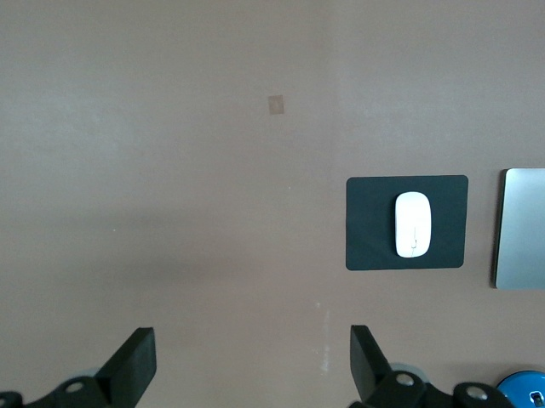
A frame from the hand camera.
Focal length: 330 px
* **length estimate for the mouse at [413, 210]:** 4.3 inches
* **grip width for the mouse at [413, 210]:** 2.4 inches
